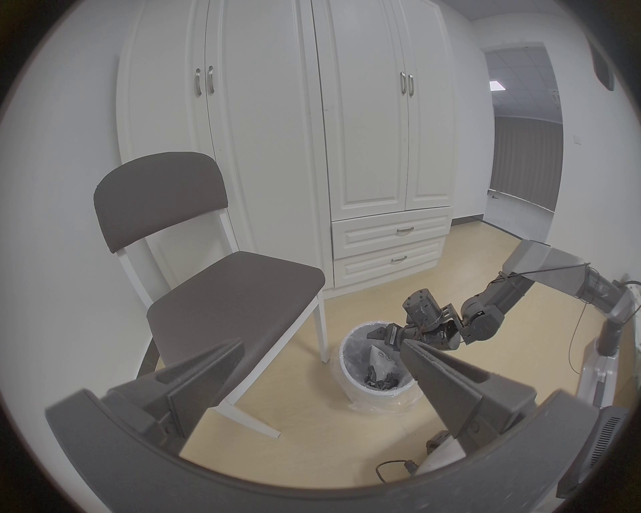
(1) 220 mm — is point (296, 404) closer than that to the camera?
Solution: No.
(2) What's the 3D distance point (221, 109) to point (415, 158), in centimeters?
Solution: 83.2 cm.
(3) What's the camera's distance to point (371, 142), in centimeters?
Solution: 61.1 cm.
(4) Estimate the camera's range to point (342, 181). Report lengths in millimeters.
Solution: 663 mm.
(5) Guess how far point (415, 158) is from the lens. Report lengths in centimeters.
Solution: 69.1 cm.
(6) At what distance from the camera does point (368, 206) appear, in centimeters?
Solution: 74.6 cm.
